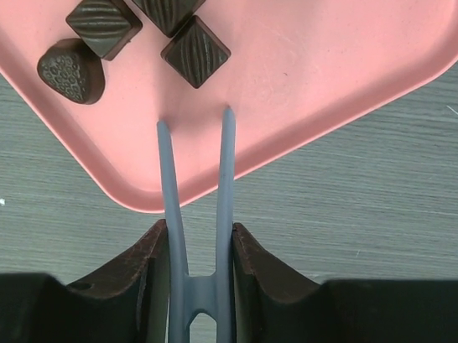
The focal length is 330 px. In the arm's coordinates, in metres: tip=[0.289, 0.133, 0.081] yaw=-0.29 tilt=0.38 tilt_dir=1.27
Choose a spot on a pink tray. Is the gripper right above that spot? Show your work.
Pink tray: pixel (322, 55)
Spot straight below the gripper: (201, 228)
Gap right in the picture ≈ 0.062 m
Gap up in the picture ≈ 0.068 m
Picture right, in the arm's axes = (cos(yaw), sin(yaw)) = (cos(-0.29), sin(-0.29)) = (0.958, -0.286)
Picture up, in the arm's axes = (-sin(yaw), cos(yaw)) = (0.286, 0.958)
Move = gap right * picture right + gap up * picture up = 0.062 * (0.958, -0.286) + 0.068 * (0.286, 0.958) = (0.079, 0.047) m
New position = tip + move = (0.289, 0.133) + (0.079, 0.047) = (0.368, 0.180) m
Length of the move = sqrt(0.079^2 + 0.047^2) = 0.092 m
Lined up (within 0.02 m)? 0.092 >= 0.02, so no
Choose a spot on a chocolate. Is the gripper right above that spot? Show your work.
Chocolate: pixel (69, 67)
Spot straight below the gripper: (201, 228)
Gap right in the picture ≈ -0.065 m
Gap up in the picture ≈ 0.063 m
Picture right, in the arm's axes = (cos(yaw), sin(yaw)) = (cos(-0.29), sin(-0.29)) = (0.958, -0.286)
Picture up, in the arm's axes = (-sin(yaw), cos(yaw)) = (0.286, 0.958)
Move = gap right * picture right + gap up * picture up = -0.065 * (0.958, -0.286) + 0.063 * (0.286, 0.958) = (-0.044, 0.079) m
New position = tip + move = (0.289, 0.133) + (-0.044, 0.079) = (0.245, 0.212) m
Length of the move = sqrt((-0.044)^2 + 0.079^2) = 0.090 m
Lined up (within 0.02 m)? 0.090 >= 0.02, so no
